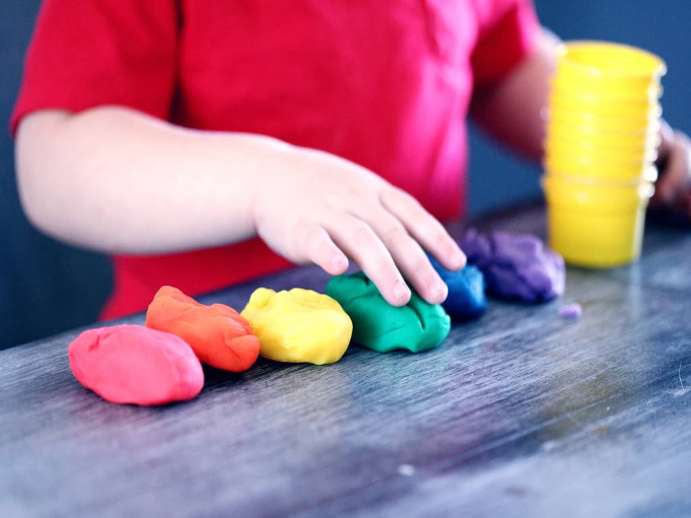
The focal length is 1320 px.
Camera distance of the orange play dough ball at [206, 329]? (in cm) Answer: Roughly 58 cm from the viewpoint.
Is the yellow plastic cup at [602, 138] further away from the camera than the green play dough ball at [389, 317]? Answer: yes
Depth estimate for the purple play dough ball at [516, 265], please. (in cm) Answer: The purple play dough ball at [516, 265] sits about 67 cm away.
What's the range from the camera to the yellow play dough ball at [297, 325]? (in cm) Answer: Close to 59 cm.
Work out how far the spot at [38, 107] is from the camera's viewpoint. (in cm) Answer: 73 cm or so.
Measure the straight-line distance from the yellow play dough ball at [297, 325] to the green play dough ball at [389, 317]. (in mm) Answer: Best guess: 44 mm.
